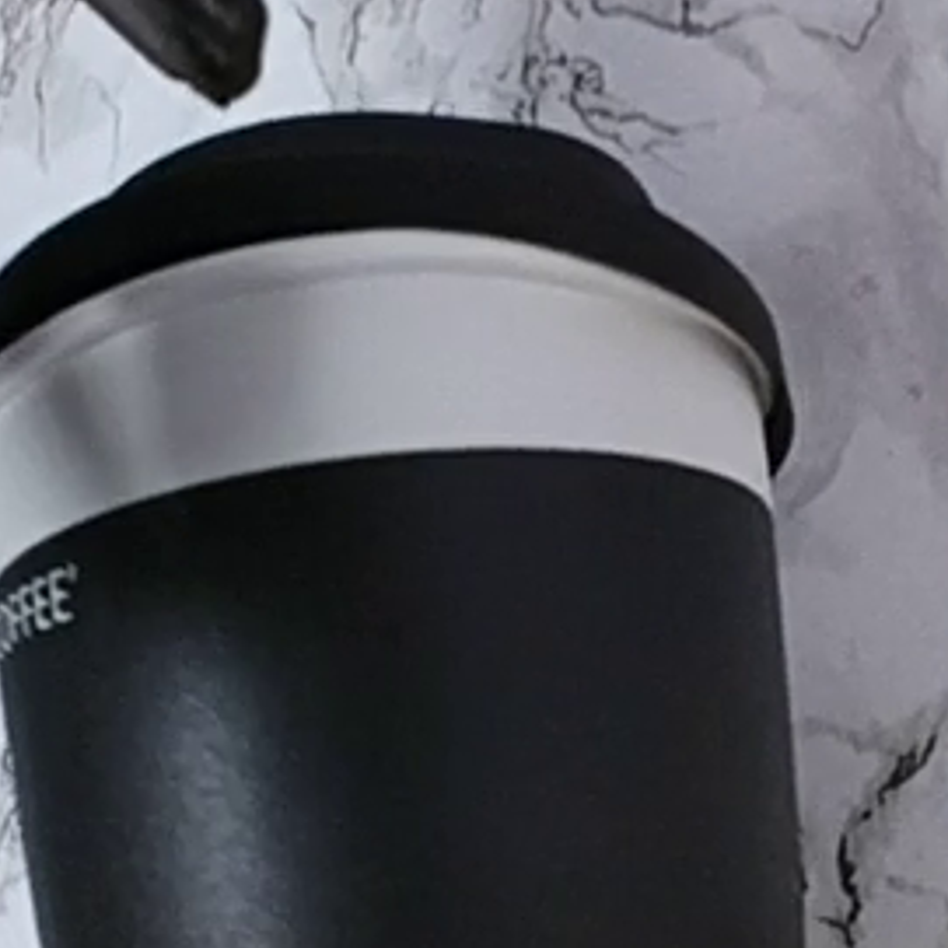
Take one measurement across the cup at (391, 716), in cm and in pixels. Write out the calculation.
True size ≈ 6.5 cm
Opposite edges: (9, 727), (785, 705)
Size in pixels = √((785 − 9)² + (727 − 705)²) = 776 px
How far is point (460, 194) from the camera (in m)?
0.089
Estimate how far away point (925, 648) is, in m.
0.145
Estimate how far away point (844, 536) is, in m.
0.155
